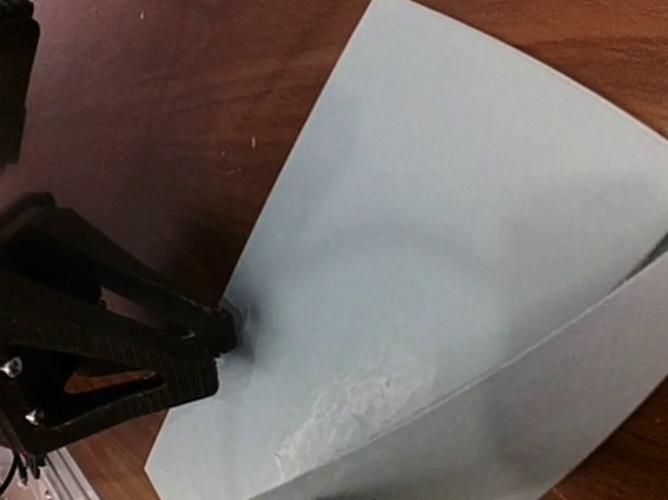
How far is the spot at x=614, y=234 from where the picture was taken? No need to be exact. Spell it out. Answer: Eight centimetres
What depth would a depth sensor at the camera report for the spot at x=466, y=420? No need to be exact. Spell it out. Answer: Ten centimetres
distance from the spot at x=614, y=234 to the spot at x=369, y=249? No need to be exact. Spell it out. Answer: Six centimetres
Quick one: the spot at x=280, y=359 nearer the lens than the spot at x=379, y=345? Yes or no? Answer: No
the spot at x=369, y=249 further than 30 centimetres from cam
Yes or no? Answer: No
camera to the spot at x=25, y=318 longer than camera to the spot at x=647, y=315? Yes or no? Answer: Yes
